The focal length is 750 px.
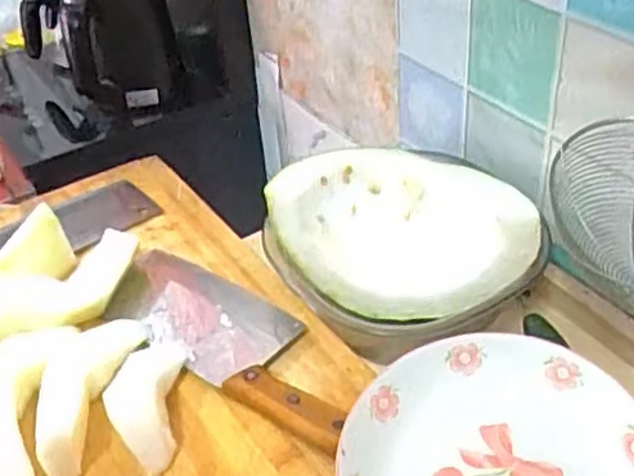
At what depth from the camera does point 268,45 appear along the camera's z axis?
0.934 metres

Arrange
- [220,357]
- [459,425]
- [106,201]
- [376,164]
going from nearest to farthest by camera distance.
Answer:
[459,425] < [220,357] < [376,164] < [106,201]

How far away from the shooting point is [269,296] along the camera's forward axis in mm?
640

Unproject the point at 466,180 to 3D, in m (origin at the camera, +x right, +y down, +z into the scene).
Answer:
(0.128, -0.049, 0.636)

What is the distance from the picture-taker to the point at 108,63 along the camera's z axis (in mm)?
946

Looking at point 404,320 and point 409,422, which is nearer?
point 409,422

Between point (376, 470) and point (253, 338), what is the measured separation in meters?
0.162

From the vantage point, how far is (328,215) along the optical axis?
0.631 meters

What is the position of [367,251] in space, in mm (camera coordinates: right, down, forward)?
(44, 12, 658)

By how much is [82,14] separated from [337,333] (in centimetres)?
54.0

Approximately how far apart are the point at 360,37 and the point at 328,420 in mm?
433

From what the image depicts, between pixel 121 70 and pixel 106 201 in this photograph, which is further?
pixel 121 70

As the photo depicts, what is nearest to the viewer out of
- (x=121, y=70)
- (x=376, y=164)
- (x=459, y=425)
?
(x=459, y=425)

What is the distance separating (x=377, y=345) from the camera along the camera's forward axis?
1.941 ft

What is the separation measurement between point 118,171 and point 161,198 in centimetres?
7.0

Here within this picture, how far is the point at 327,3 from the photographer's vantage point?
2.683 feet

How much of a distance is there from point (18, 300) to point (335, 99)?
42.6cm

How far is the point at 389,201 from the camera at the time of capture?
2.135 ft

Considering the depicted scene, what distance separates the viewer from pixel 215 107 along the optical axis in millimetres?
984

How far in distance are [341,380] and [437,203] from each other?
0.174m

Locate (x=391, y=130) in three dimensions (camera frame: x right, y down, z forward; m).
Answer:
(0.077, -0.111, 0.769)

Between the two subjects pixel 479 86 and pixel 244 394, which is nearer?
pixel 244 394

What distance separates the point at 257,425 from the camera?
21.48 inches
